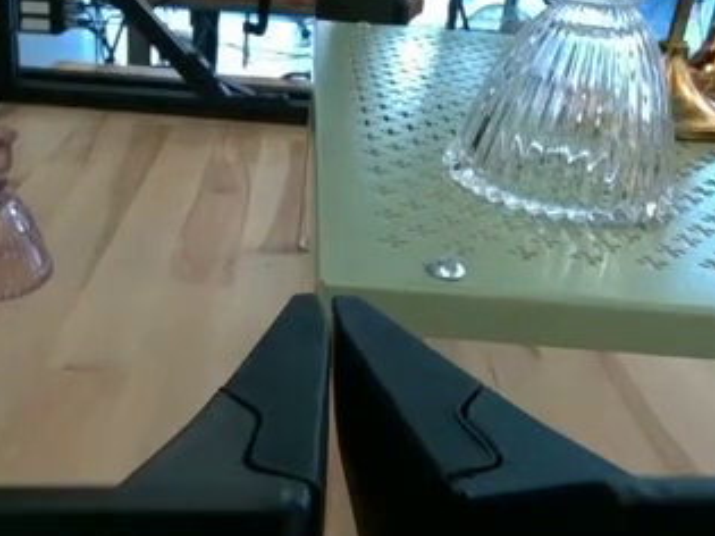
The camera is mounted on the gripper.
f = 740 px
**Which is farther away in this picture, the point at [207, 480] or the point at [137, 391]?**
The point at [137, 391].

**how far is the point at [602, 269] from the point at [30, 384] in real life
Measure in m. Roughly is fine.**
0.28 metres.

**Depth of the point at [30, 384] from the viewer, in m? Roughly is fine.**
0.35 metres.

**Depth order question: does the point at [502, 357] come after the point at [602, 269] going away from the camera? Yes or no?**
Yes.

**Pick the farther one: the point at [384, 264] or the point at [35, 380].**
The point at [35, 380].

